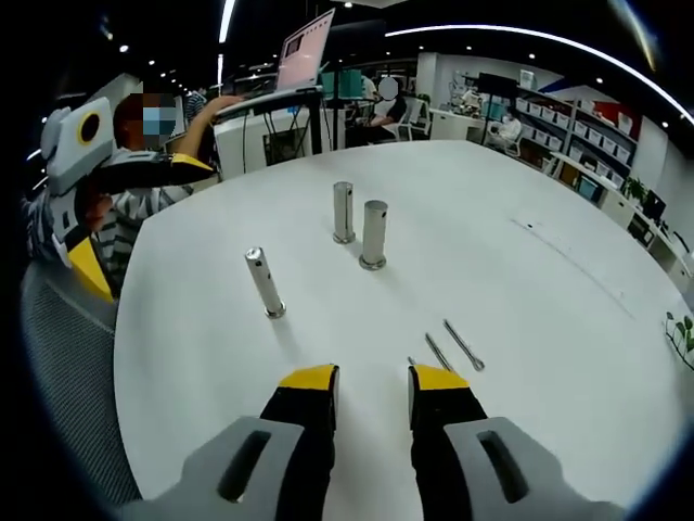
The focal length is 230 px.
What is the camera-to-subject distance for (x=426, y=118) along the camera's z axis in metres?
2.740

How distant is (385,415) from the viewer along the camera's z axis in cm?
12.4

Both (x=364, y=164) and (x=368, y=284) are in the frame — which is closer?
(x=368, y=284)

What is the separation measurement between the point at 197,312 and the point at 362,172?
0.374 m

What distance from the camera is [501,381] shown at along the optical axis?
0.135 metres

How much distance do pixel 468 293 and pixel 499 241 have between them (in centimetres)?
12.1

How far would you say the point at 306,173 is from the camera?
42.2cm

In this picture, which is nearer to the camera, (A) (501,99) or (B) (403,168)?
(B) (403,168)

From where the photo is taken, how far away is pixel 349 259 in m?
0.233

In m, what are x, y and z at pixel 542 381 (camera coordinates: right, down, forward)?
(0.151, 0.096, 0.127)

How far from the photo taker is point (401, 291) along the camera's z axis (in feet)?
0.667

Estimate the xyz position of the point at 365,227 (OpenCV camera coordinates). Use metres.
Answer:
(0.004, -0.034, 0.200)

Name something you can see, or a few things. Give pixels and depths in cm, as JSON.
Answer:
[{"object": "cotter pins", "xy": [437, 350], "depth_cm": 15.8}]

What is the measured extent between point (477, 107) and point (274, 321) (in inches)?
173.05

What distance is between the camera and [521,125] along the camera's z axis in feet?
8.094

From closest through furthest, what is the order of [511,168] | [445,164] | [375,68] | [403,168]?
[403,168]
[445,164]
[511,168]
[375,68]

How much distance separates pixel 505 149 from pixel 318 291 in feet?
12.986

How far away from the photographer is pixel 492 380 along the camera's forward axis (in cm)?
13.7
